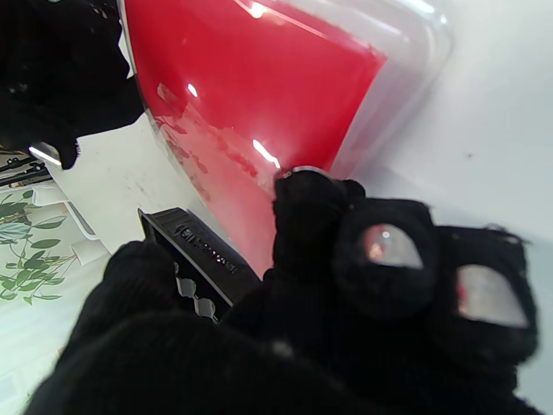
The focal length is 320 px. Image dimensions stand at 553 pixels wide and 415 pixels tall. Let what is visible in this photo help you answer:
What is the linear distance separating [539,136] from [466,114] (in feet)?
0.074

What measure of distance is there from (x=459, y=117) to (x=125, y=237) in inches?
20.33

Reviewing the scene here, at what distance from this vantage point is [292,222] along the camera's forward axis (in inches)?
2.94

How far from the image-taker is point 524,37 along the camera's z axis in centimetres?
8.2

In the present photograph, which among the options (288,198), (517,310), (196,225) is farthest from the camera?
(196,225)

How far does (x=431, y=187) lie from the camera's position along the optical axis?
4.72 inches

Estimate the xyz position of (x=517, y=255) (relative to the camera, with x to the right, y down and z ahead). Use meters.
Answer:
(0.048, 0.010, 0.058)

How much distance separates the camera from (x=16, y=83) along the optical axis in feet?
0.592

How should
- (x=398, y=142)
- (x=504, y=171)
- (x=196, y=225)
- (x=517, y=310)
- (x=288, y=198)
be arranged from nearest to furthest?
(x=517, y=310) < (x=288, y=198) < (x=504, y=171) < (x=398, y=142) < (x=196, y=225)

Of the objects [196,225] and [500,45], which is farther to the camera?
[196,225]

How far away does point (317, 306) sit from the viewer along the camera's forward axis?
67mm

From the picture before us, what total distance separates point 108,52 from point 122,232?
377 mm

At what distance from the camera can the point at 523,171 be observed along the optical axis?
9.5 centimetres

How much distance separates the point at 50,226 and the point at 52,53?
87.7 cm

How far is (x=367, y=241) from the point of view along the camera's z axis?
2.32 inches

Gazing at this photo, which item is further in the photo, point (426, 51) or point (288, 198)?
point (426, 51)

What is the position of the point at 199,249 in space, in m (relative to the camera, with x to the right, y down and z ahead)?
(-0.062, 0.034, 0.263)

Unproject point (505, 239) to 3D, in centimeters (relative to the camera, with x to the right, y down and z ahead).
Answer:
(4.7, 0.7, 6.0)

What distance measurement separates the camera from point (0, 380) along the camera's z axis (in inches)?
23.60

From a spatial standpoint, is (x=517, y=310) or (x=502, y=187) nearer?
(x=517, y=310)

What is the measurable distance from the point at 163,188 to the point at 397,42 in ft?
0.873

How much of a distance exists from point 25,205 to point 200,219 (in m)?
0.915

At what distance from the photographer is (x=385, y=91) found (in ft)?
0.390
